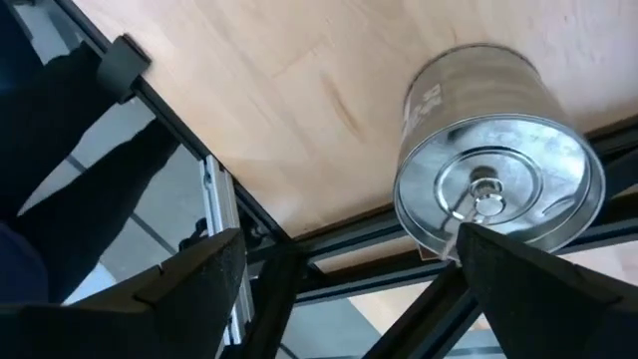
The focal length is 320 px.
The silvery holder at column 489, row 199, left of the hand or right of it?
Right.
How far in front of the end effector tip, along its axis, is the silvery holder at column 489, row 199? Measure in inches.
0.8 in.
